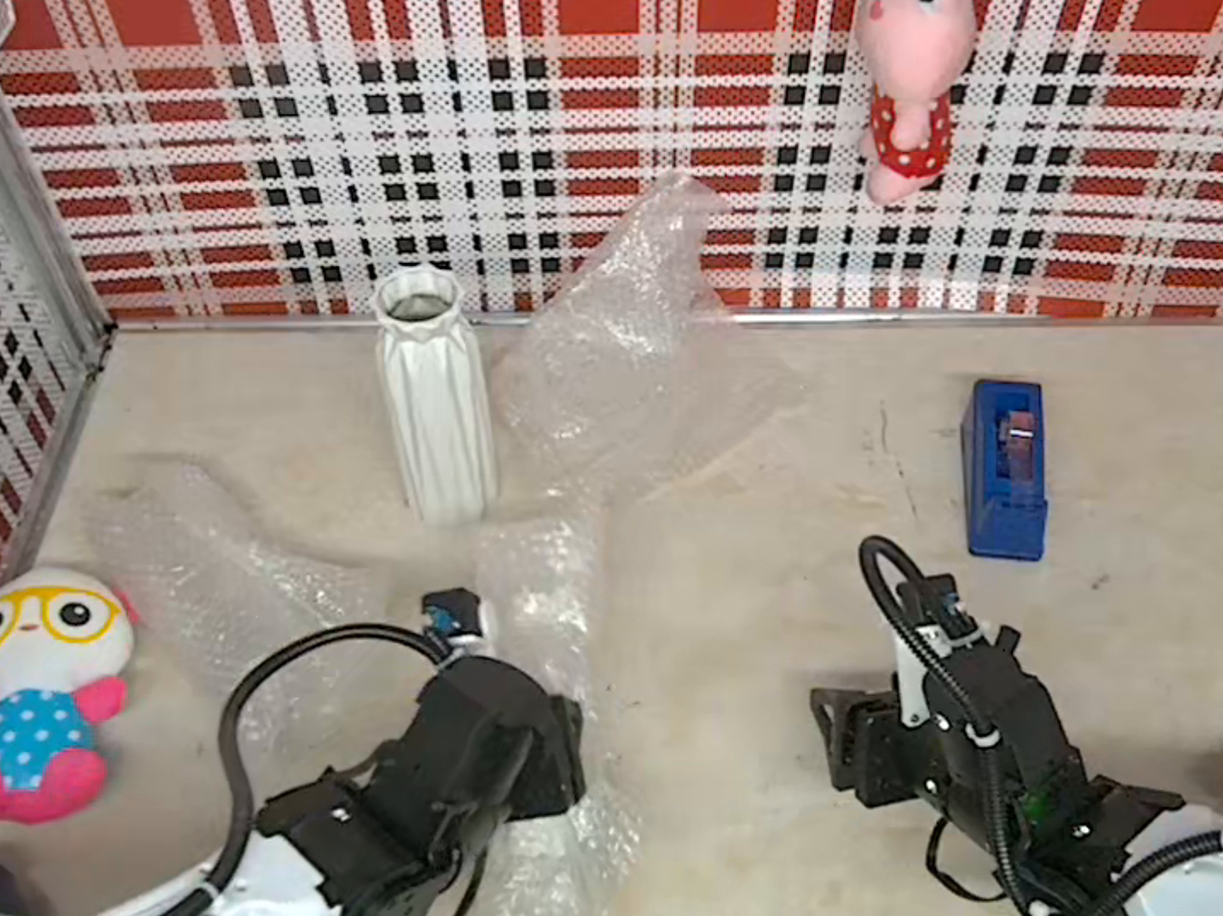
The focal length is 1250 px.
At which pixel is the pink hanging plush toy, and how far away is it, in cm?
(916, 5), 91.1 cm
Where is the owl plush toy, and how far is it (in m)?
(41, 654), 0.931 m
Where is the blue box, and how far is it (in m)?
(1007, 509), 1.023 m
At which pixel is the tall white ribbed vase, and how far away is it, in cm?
(437, 374), 94.4 cm
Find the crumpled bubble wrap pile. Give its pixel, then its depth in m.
(623, 384), 1.184 m
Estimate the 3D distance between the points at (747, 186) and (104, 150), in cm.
58.4
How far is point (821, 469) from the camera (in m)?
1.13
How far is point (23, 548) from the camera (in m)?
1.14
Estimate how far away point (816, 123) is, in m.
1.12
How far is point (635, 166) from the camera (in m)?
1.16
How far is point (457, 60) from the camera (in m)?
1.06
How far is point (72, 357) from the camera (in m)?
1.25
